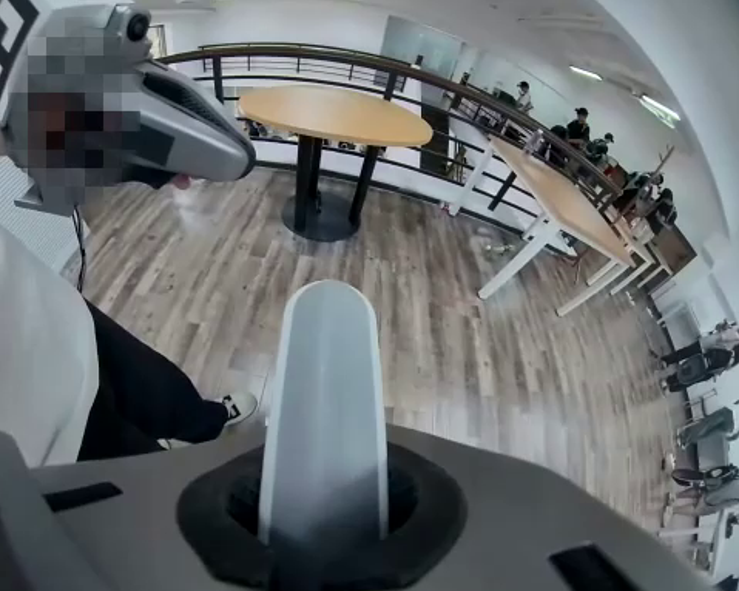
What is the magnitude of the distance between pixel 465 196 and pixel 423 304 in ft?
3.679

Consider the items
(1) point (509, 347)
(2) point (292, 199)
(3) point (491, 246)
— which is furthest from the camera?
(3) point (491, 246)

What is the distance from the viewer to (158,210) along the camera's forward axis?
122.7cm

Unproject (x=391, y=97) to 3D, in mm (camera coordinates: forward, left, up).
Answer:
(1462, -211, 1467)

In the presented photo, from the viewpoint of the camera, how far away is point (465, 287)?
1573 mm

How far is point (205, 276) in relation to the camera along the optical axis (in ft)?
3.549

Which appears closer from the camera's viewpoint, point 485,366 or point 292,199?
point 485,366

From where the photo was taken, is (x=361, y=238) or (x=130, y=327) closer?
(x=130, y=327)

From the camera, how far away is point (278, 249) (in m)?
1.317

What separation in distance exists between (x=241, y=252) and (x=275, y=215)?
0.397 meters

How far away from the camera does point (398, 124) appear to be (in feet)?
3.224

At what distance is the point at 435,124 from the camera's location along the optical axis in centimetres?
510.0

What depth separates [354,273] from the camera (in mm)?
1367

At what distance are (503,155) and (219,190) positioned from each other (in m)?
2.063

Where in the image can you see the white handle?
[321, 403]

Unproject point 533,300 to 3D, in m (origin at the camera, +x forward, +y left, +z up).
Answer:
(1.750, -1.331, -0.031)

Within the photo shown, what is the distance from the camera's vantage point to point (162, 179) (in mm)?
116

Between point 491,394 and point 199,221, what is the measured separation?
2.092 metres
